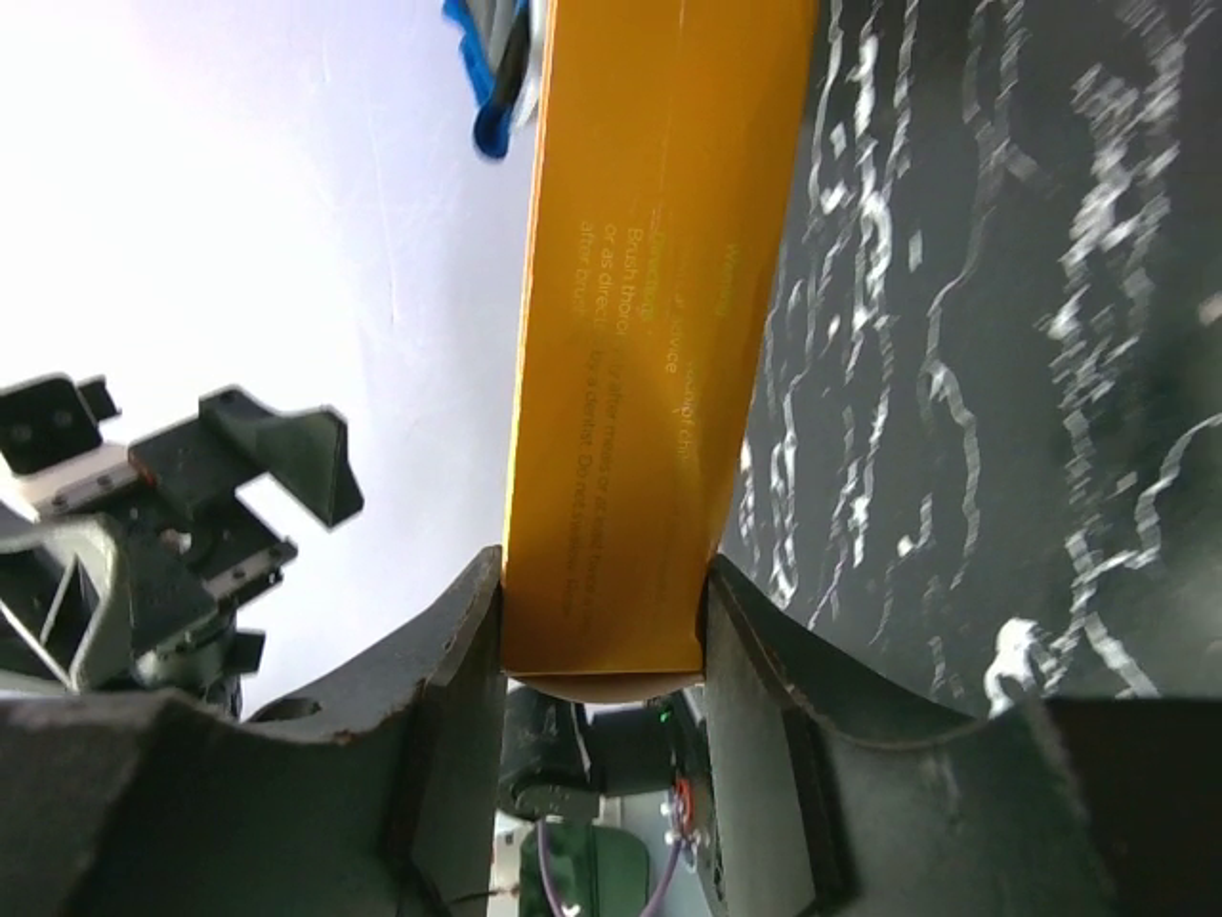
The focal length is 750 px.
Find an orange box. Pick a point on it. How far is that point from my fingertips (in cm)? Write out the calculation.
Where the fingertips would meet: at (609, 564), depth ~ 14.9 cm
Orange box: at (673, 96), depth ~ 10.0 cm
Forward = object depth - fingertip depth = 10.0 - 14.9 = -4.9 cm
Right of the fingertips ~ 0.9 cm
Down from the fingertips ~ -6.9 cm
Straight-line distance = sqrt(forward**2 + right**2 + down**2) = sqrt((-4.9)**2 + 0.9**2 + (-6.9)**2) = 8.5 cm
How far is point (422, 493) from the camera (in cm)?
78.4
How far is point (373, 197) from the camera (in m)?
0.67
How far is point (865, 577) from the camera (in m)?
0.28
